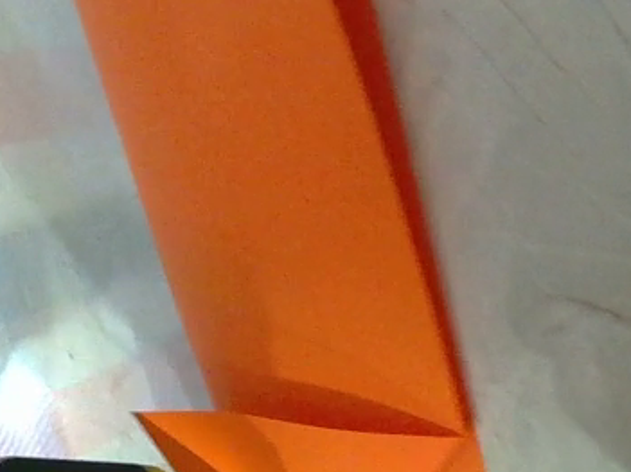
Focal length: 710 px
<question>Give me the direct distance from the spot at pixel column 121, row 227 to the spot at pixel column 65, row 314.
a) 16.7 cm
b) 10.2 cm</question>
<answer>b</answer>
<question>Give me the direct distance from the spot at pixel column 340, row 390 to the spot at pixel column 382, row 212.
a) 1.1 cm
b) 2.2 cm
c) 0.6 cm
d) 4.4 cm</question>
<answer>d</answer>
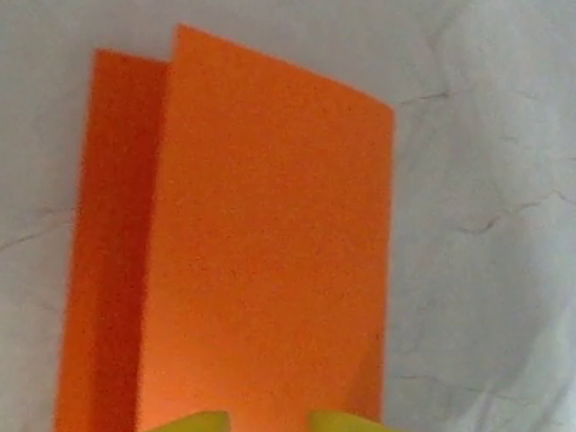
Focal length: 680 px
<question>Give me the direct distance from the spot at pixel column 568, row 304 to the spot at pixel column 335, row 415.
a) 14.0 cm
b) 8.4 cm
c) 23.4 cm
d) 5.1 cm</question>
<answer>c</answer>
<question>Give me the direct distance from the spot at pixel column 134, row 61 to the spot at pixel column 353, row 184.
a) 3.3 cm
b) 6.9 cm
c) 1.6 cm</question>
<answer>b</answer>
